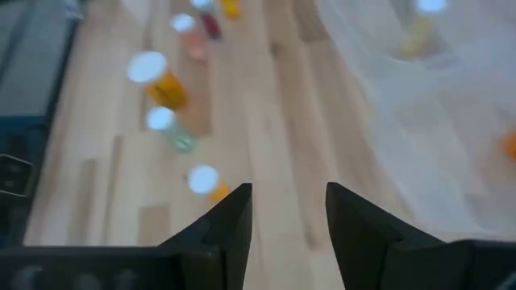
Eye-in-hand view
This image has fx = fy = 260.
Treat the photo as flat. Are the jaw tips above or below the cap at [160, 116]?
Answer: The jaw tips appear below the cap at [160, 116] in the photo.
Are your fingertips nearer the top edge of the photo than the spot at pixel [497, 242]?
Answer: Yes.
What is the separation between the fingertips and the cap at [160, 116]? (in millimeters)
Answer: Close to 201 mm.
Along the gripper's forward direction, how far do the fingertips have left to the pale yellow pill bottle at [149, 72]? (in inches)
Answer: 8.1 in from the fingertips.
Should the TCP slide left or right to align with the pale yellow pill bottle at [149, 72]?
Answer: Left, that's it.
